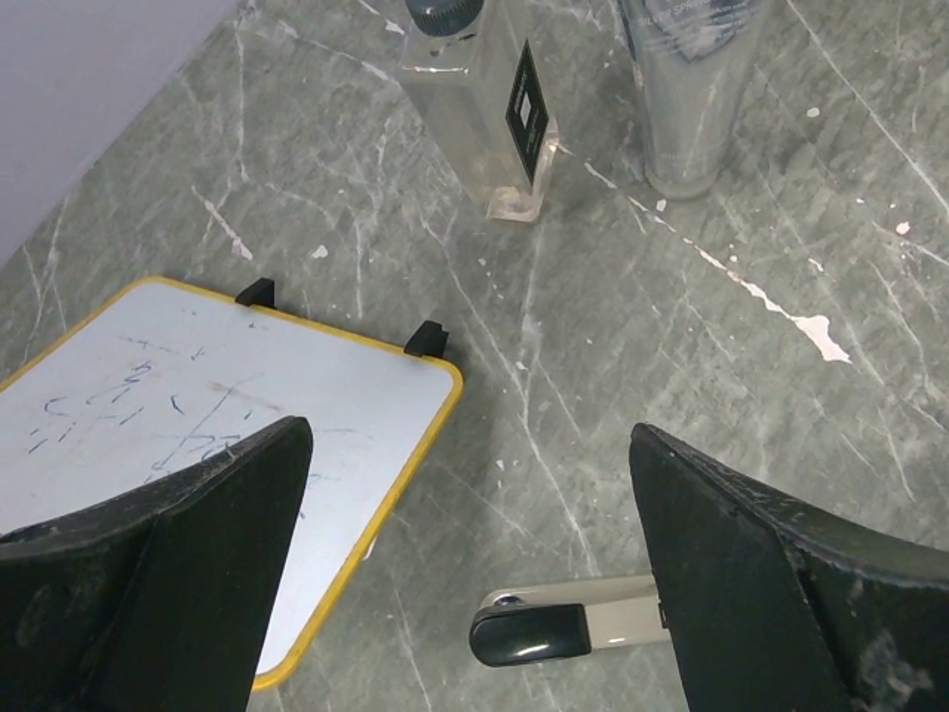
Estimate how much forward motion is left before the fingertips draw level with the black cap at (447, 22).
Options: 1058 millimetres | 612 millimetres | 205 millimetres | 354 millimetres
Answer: 205 millimetres
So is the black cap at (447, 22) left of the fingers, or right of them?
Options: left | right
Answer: left
